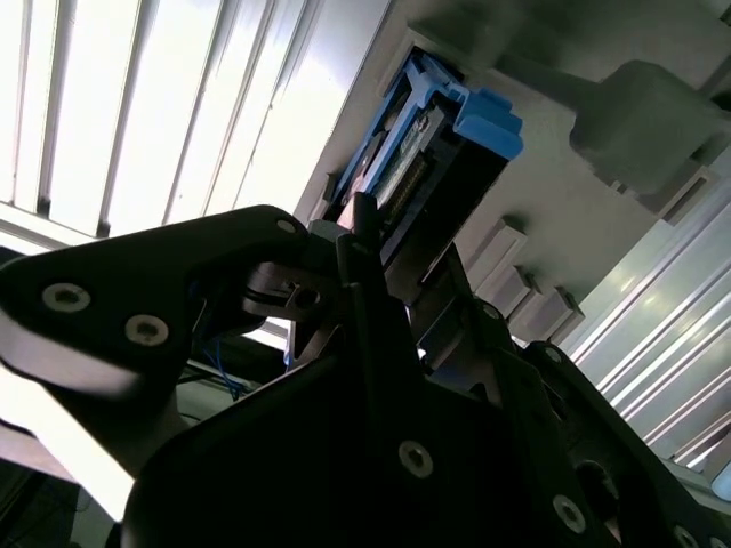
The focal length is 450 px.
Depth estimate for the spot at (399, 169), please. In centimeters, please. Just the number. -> 14.9
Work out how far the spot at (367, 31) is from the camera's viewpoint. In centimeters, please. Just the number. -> 24.1
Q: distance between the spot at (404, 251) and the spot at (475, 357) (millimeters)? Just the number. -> 43
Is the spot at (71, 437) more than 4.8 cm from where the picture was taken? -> Yes
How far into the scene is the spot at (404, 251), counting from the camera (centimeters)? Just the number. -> 13.7
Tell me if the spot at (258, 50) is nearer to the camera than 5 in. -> No
